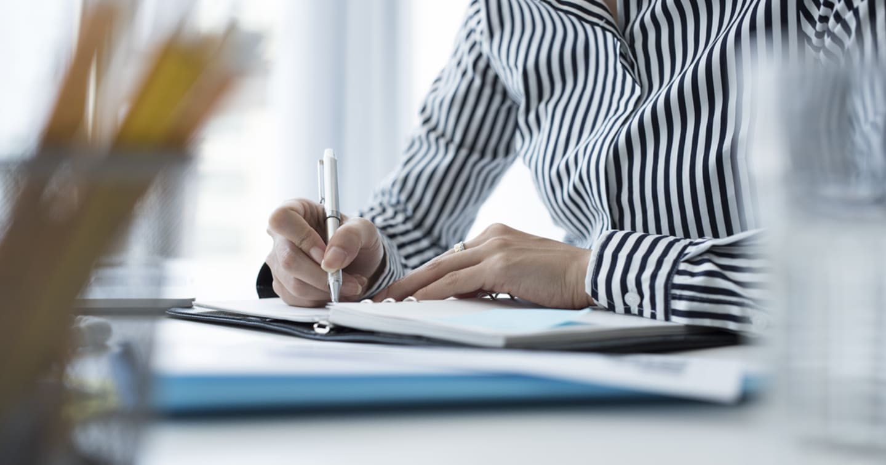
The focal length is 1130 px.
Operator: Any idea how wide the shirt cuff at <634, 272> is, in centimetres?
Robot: 7.2 centimeters
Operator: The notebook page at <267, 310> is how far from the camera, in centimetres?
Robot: 93.8 centimeters
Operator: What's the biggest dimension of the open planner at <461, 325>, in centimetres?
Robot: 39.2 centimeters
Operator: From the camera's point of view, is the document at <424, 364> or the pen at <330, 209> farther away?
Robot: the pen
